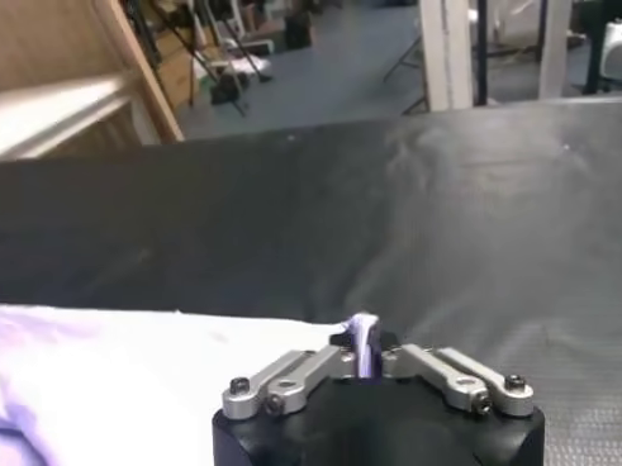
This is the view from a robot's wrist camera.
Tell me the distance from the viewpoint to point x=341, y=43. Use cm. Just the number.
448.4
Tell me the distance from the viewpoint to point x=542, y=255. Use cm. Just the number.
24.8
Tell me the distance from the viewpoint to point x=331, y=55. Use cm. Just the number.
417.6
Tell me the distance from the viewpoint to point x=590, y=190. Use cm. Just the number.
28.4
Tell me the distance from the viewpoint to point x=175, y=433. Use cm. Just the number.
20.6
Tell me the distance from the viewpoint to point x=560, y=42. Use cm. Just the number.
110.4
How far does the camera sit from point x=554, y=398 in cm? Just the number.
17.7
